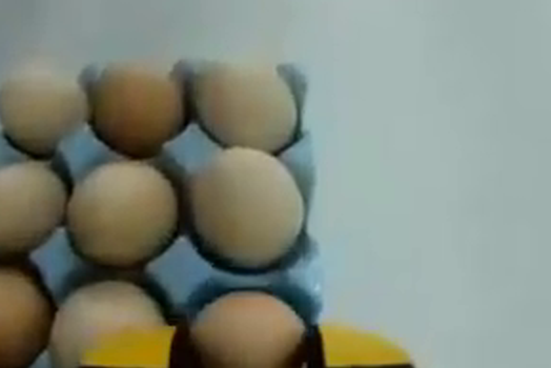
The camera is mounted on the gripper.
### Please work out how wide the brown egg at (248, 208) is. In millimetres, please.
39

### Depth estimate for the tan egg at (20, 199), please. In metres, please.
0.131

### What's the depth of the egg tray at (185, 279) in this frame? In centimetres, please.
12.8

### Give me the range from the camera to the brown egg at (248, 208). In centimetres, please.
13.0

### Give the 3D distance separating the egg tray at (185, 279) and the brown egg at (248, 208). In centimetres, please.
3.2

